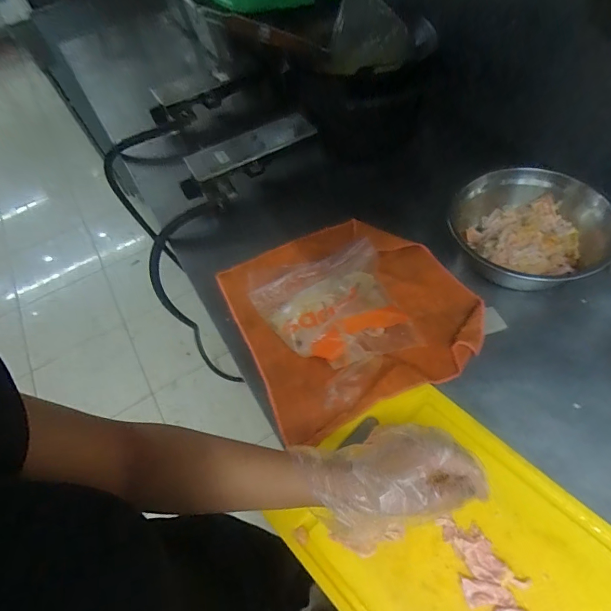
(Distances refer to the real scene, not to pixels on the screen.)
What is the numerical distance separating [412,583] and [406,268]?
0.41m

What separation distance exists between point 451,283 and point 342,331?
0.23m

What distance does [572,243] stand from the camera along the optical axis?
555 millimetres

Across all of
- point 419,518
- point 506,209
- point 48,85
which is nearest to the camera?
point 419,518

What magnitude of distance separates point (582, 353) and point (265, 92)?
81.6 centimetres

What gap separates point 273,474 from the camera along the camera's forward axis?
1.076 feet

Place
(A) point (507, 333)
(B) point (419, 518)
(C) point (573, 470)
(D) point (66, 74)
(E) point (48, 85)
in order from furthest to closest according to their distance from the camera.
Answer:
(E) point (48, 85)
(D) point (66, 74)
(A) point (507, 333)
(C) point (573, 470)
(B) point (419, 518)

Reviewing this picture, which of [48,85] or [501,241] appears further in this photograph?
[48,85]

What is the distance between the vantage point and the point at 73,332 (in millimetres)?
1789

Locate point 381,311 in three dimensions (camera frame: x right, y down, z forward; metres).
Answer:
(0.093, 0.008, 0.451)

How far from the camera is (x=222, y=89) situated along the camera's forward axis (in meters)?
0.88

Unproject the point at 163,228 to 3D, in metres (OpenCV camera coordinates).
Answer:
(-0.264, -0.143, 0.757)

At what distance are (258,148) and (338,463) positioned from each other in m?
0.58

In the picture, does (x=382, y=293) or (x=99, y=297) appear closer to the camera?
(x=382, y=293)

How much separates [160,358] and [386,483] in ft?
4.87

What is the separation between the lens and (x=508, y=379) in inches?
18.24

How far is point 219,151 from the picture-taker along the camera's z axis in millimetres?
732

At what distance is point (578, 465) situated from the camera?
0.39 metres

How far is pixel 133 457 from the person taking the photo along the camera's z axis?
12.77 inches

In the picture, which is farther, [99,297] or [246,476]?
[99,297]

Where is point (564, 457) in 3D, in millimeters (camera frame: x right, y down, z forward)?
(298, 175, 403)

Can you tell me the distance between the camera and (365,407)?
463 millimetres

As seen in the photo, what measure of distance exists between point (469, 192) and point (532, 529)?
1.538 ft
